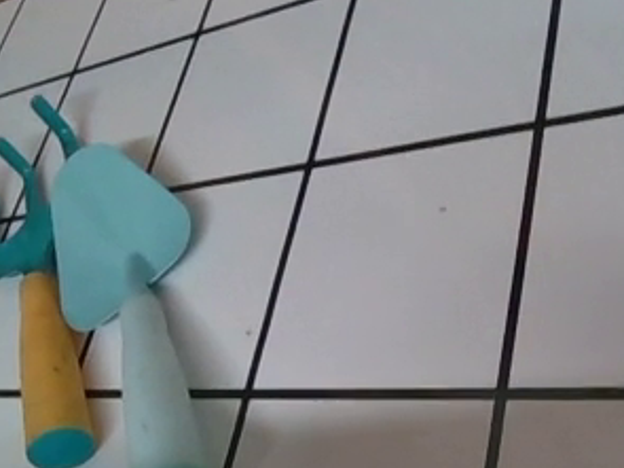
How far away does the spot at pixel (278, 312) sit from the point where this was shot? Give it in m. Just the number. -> 0.31
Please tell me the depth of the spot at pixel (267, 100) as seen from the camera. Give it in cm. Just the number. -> 39
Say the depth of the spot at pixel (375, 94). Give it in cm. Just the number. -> 35
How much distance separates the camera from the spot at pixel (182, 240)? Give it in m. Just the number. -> 0.36
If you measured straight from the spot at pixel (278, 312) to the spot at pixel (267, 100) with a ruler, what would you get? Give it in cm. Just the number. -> 12
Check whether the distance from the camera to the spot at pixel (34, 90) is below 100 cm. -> Yes
